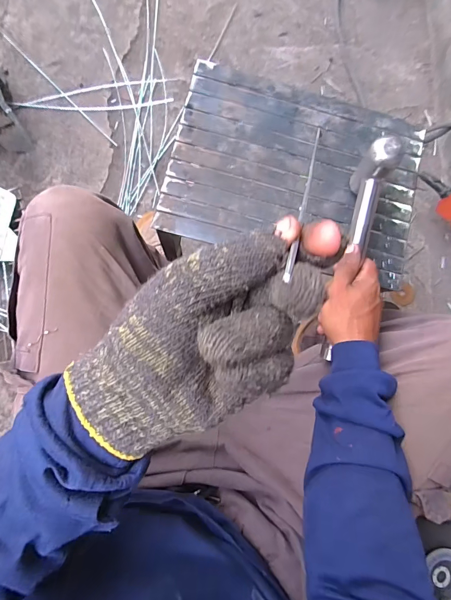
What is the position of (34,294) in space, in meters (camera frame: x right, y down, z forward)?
(-0.187, -0.006, 0.341)

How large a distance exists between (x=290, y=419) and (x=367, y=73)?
98.4 centimetres

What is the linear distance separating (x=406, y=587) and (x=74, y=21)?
4.097 ft

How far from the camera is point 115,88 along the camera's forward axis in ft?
2.92

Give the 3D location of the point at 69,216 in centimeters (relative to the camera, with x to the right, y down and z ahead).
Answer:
(-15.3, -8.2, 34.2)

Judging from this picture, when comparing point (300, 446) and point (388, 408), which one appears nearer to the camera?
point (388, 408)

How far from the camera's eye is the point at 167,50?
0.91 metres

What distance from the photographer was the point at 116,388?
0.17m

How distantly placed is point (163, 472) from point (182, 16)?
1.09 meters

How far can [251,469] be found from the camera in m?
0.38

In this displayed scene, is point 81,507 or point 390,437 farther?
point 390,437

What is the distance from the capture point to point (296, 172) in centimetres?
48.6

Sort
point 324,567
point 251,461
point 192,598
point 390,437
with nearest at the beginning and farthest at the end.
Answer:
point 192,598, point 324,567, point 390,437, point 251,461

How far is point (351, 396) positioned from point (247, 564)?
18.6 centimetres

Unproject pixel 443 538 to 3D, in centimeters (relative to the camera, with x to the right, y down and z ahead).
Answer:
(33.2, 36.4, 52.9)

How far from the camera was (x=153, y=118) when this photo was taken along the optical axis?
884 mm

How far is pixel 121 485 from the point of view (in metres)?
0.19

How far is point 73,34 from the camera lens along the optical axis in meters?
0.89

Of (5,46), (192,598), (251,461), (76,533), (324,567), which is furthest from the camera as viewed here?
(5,46)

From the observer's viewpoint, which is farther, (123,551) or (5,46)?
(5,46)

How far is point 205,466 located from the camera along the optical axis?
15.01 inches

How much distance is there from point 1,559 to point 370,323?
351mm

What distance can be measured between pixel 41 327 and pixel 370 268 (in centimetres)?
36.3
